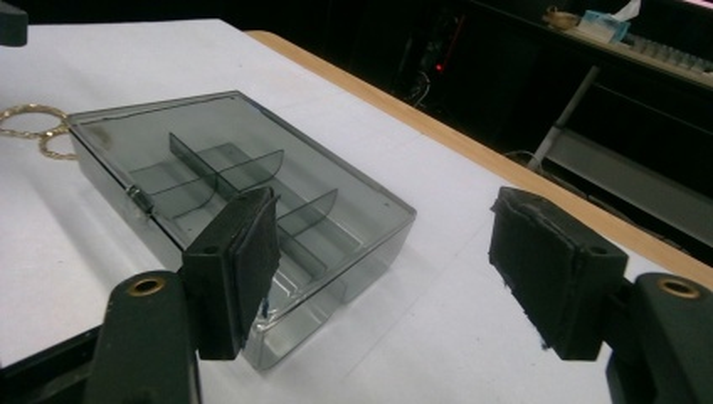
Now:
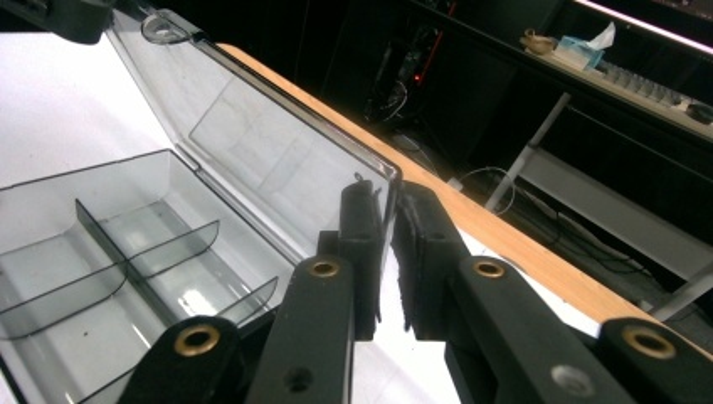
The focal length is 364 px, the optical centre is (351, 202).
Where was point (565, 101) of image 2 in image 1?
[593, 77]
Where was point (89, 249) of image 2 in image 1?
[180, 173]
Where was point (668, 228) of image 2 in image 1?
[707, 202]
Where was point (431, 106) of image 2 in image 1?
[454, 94]
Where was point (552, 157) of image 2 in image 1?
[579, 136]
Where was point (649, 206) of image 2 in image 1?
[686, 181]
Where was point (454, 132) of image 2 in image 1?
[478, 118]
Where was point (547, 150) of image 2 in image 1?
[574, 130]
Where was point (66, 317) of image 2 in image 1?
[173, 217]
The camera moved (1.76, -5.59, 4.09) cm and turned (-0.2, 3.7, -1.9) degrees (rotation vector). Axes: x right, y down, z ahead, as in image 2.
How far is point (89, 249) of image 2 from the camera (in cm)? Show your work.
Same point in image 1: (180, 173)
Lens distortion: small
Without the rotation = (180, 173) rotated by (0.2, -3.7, 1.9) degrees = (151, 164)
Parallax in y = 164 - 249 = -85 px
Pixels from centre = 164 - 202 = -38 px
Depth = (focal length × move down - pixels from centre × move ahead) / parallax = (364 × (-5.59) - (-38) × 4.09) / (-85) = (-2034.76 - (-155.42)) / (-85) = -1879.34 / (-85) = 22.1 cm
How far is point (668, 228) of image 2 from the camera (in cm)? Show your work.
Same point in image 1: (707, 202)
Lens distortion: small
Without the rotation = (707, 202) rotated by (0.2, -3.7, 1.9) degrees = (664, 212)
Parallax in y = 212 - 228 = -16 px
Pixels from centre = 212 - 202 = 10 px
Depth = (focal length × move down - pixels from centre × move ahead) / parallax = (364 × (-5.59) - 10 × 4.09) / (-16) = (-2034.76 - 40.9) / (-16) = -2075.66 / (-16) = 129.7 cm
